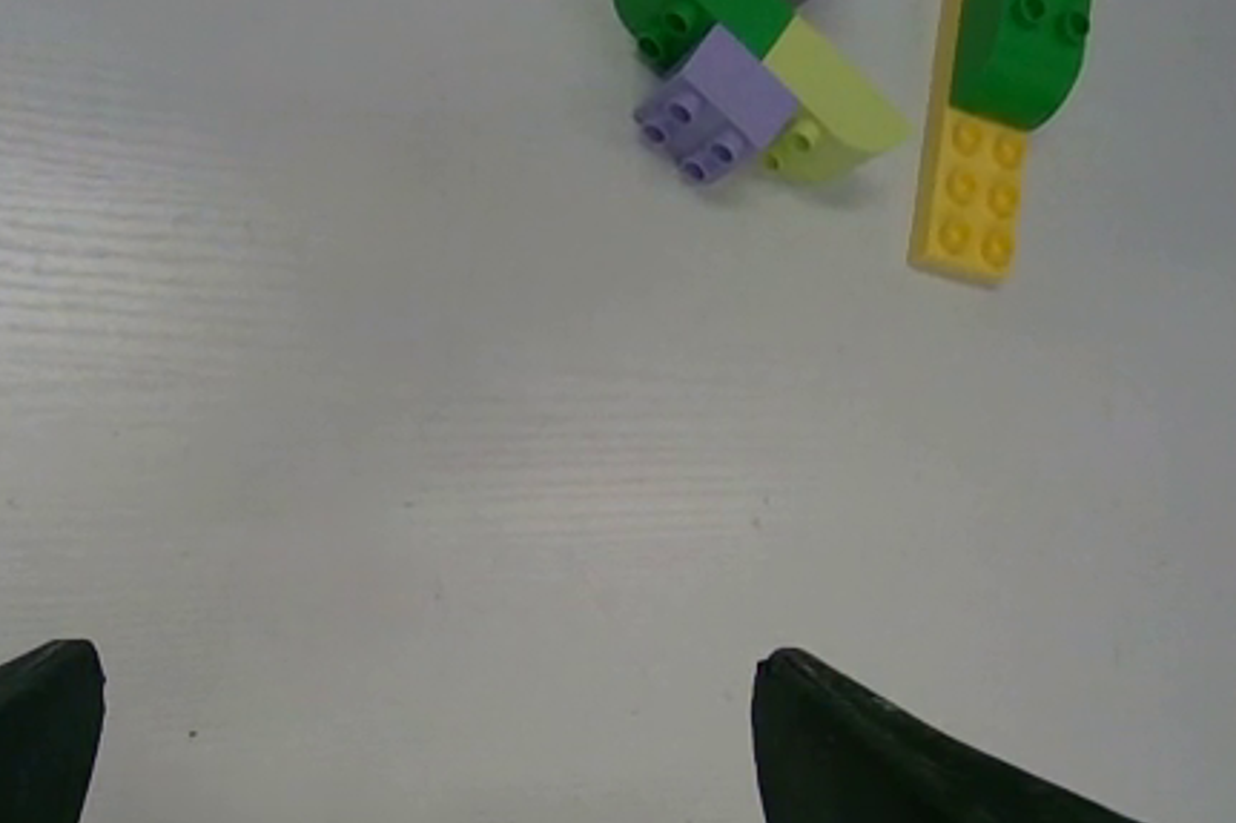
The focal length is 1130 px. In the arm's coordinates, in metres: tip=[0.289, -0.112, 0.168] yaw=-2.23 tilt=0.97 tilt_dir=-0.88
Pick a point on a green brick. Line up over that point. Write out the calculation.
Green brick: at (1028, 1)
Where the gripper would land: (265, 638)
Gap right in the picture ≈ 0.215 m
Gap up in the picture ≈ 0.187 m
Picture right, in the arm's axes = (cos(yaw), sin(yaw)) = (cos(-2.23), sin(-2.23)) = (-0.612, -0.790)
Picture up, in the arm's axes = (-sin(yaw), cos(yaw)) = (0.790, -0.612)
Move = gap right · picture right + gap up · picture up = 0.215 · (-0.612, -0.790) + 0.187 · (0.790, -0.612) = (0.016, -0.284) m
Goal = tip + move = (0.289, -0.112) + (0.016, -0.284) = (0.305, -0.396) m
Distance to move = √(0.016² + (-0.284)²) = 0.284 m
Lined up before moving (within 0.02 m)? 0.284 ≥ 0.02, so no
